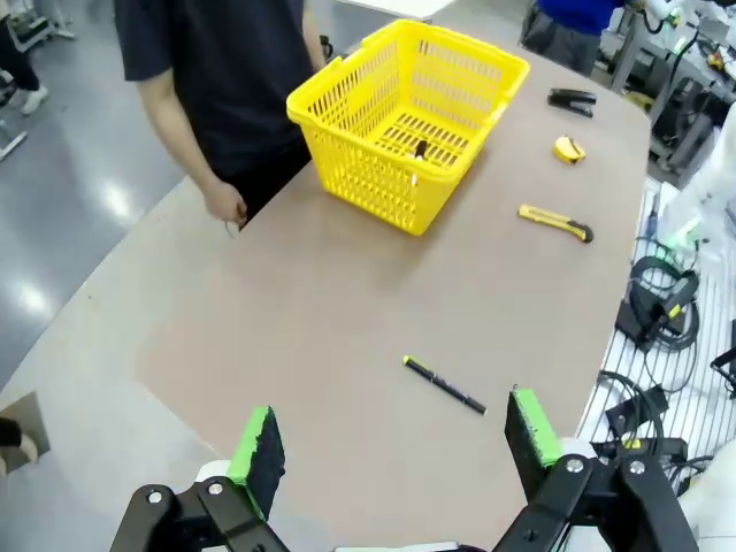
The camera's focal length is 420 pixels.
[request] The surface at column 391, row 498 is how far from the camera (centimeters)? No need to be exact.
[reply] 47 centimeters
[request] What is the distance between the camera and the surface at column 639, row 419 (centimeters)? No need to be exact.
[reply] 63 centimeters
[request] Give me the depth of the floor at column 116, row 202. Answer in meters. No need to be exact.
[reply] 1.82 meters
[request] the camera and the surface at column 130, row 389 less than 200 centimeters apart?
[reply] Yes
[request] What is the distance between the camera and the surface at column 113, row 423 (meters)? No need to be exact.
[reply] 1.29 meters
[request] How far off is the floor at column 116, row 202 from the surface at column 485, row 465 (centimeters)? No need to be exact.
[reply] 204 centimeters
